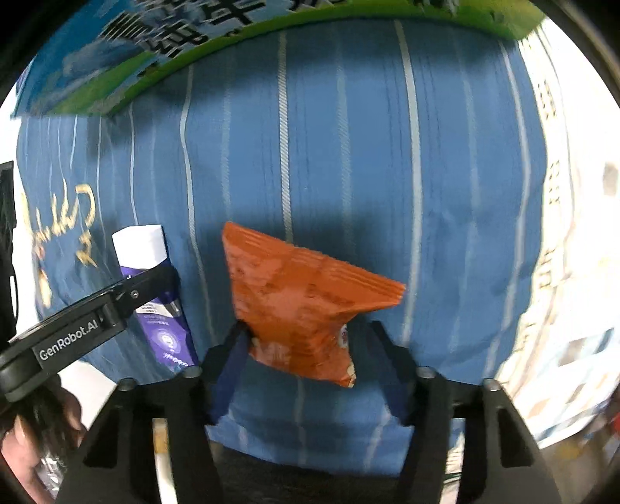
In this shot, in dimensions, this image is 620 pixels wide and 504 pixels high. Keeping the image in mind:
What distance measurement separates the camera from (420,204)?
0.316 ft

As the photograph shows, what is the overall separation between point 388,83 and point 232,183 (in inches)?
3.57

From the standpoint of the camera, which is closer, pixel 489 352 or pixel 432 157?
pixel 432 157

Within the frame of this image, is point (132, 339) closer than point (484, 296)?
No

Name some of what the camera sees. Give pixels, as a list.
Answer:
- orange snack bag (303, 303)

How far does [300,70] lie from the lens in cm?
8.7

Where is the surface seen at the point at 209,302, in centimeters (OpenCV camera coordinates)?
(-6.6, 2.8, 14.8)

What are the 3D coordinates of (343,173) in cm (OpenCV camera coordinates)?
(1.5, -3.9, 10.0)

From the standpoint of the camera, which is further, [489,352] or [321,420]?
[321,420]

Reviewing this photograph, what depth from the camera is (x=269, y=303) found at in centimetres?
9.6

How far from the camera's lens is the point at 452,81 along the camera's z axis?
0.071 meters

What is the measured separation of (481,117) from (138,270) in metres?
0.227

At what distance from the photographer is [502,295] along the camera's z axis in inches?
3.90

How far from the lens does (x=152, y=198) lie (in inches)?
5.14

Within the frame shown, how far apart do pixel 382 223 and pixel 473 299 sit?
66mm

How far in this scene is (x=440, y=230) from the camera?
0.099m

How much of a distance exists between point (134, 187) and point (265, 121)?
10.9 centimetres

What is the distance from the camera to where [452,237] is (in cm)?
9.8
